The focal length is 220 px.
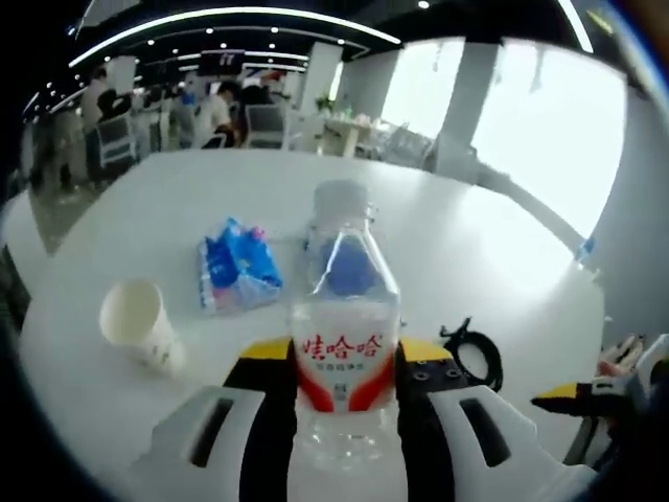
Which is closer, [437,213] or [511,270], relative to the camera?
[511,270]

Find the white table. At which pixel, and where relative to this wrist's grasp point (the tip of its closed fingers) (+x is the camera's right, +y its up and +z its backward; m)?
(502,241), offset (0.538, 0.063, -0.488)

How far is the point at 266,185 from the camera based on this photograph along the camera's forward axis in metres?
0.52

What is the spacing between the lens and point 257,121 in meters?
1.78

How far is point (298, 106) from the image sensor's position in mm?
4650

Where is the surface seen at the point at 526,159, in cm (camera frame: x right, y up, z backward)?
(181.3, 84.8, -152.3)

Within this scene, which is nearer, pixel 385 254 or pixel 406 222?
pixel 385 254

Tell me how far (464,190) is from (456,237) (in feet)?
2.25

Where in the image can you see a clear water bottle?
[343,346]

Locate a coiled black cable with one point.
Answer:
(473, 350)

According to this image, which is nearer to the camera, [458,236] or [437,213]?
[458,236]

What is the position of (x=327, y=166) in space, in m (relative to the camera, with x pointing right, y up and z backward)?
(-0.057, 0.275, -0.750)

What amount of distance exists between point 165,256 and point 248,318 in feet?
0.59

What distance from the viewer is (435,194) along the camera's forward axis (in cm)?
80.9

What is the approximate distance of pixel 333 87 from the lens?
4678 mm

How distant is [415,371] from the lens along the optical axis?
0.07 m

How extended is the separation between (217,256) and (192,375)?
161 mm

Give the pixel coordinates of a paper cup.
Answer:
(142, 324)

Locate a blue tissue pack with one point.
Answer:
(238, 266)

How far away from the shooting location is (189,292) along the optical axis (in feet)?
0.75

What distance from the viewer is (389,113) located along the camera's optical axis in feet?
11.96

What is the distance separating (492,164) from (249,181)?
2466mm
